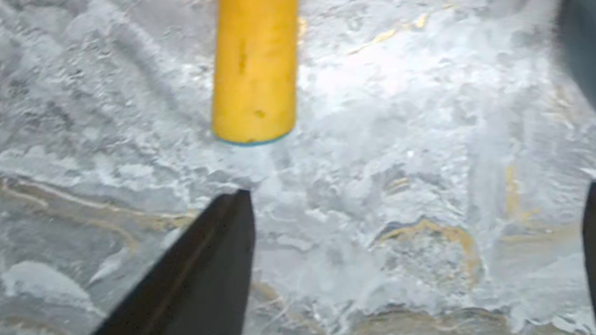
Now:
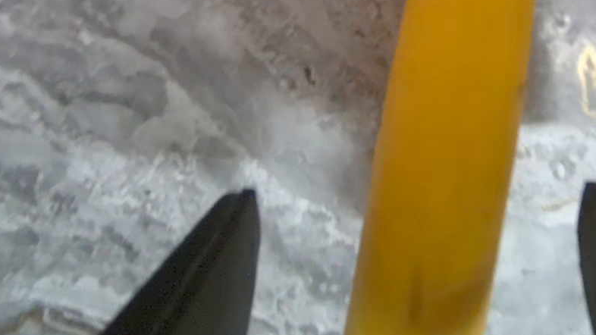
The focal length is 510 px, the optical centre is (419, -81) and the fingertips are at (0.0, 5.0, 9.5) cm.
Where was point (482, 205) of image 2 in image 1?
[273, 2]
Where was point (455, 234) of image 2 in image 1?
[261, 17]
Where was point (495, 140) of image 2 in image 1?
out of view
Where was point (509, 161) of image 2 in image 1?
out of view
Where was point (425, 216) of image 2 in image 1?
[242, 9]
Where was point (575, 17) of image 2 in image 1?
out of view
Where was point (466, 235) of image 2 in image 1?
[268, 17]
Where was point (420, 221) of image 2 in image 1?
[240, 13]
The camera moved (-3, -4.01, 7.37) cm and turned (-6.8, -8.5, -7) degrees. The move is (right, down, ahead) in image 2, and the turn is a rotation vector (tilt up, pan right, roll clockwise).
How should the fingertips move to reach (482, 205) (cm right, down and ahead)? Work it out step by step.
In image 1: (273, 2)
Lens distortion: small
Without the rotation = (273, 2) rotated by (6.8, 8.5, 7) degrees = (348, -74)
Shift in y = -74 - 205 = -279 px
Pixels from centre = -74 - (-81) = 7 px
Depth = (focal length · move down - pixels from centre · move ahead) / shift = (510 · (-4.01) - 7 · 7.37) / (-279) = (-2045.1 - 51.59) / (-279) = -2096.69 / (-279) = 7.5 cm
Right of the camera ≈ 0.9 cm
Down from the camera ≈ 3.9 cm
Offset = (right, down, depth) - fingertips = (0.9, 3.9, 7.5) - (0.0, 5.0, 9.5) = (0.9, -1.1, -2.0) cm
If I closed now, would that point be between the fingertips? no
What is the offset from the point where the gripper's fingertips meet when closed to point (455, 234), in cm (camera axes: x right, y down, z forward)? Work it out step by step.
In image 1: (261, 17)
Lens distortion: small
Without the rotation = (261, 17) rotated by (6.8, 8.5, 7) degrees = (336, -61)
Shift in y = -61 - 234 = -295 px
Pixels from centre = -61 - (-81) = 20 px
Depth = (focal length · move down - pixels from centre · move ahead) / shift = (510 · (-4.01) - 20 · 7.37) / (-295) = (-2045.1 - 147.4) / (-295) = -2192.5 / (-295) = 7.4 cm
Right of the camera ≈ 0.5 cm
Down from the camera ≈ 4.3 cm
Offset = (right, down, depth) - fingertips = (0.5, 4.3, 7.4) - (0.0, 5.0, 9.5) = (0.5, -0.7, -2.1) cm
If I closed now, would that point be between the fingertips? maybe
